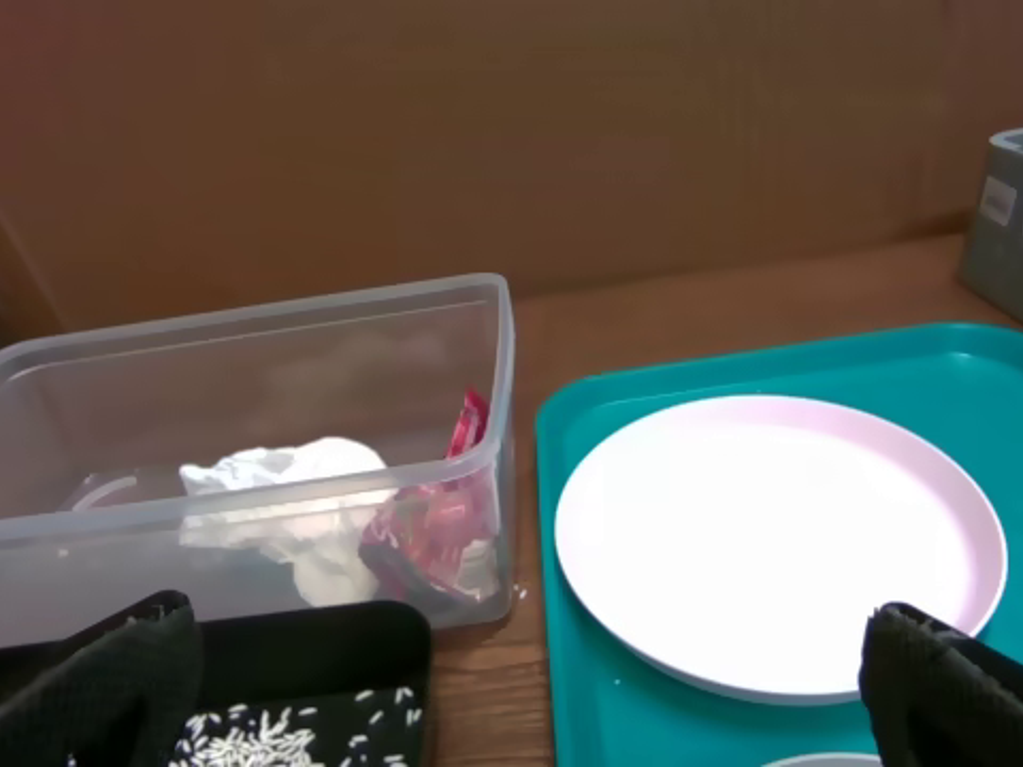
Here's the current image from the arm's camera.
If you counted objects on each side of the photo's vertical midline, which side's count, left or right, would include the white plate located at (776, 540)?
Right
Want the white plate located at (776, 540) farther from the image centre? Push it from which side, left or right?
Left
